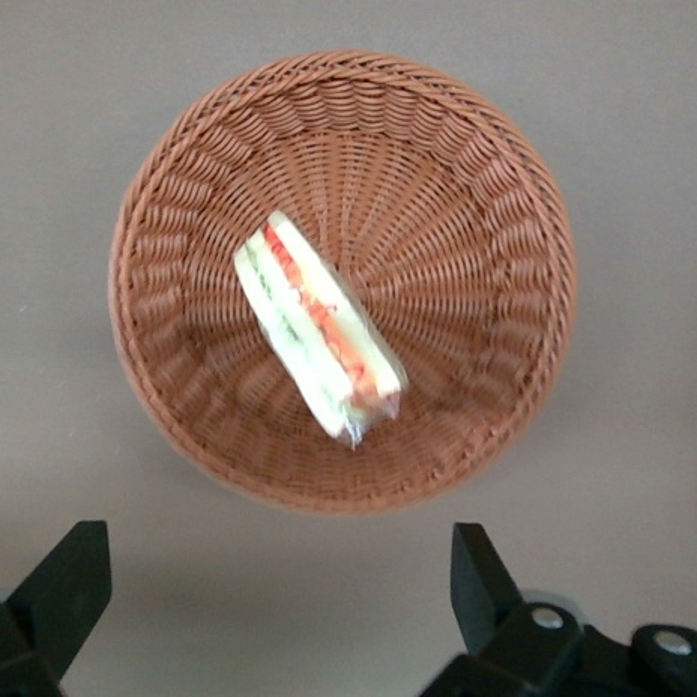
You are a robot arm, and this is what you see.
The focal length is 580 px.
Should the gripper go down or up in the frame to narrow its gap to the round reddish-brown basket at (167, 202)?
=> up
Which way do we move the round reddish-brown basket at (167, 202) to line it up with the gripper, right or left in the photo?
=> right
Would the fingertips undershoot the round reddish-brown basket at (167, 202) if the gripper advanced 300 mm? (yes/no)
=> No
